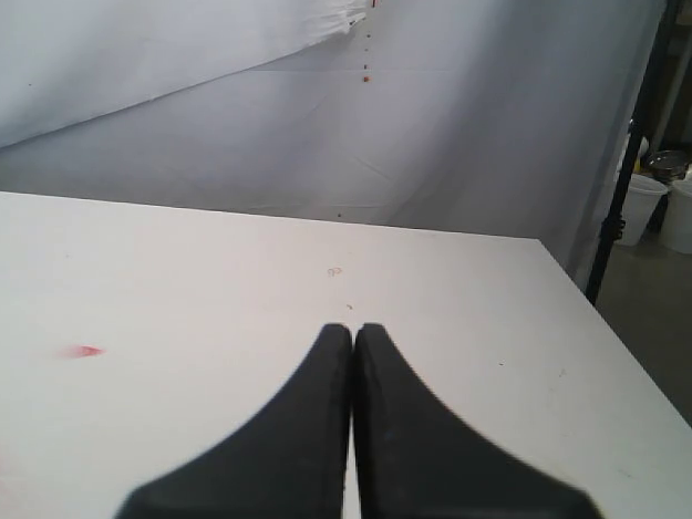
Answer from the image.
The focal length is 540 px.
the point at (502, 344) distance from viewpoint = 0.507 metres
depth at the point at (252, 91) = 0.894 metres
the point at (502, 344) to the point at (436, 191) dist = 0.533 metres
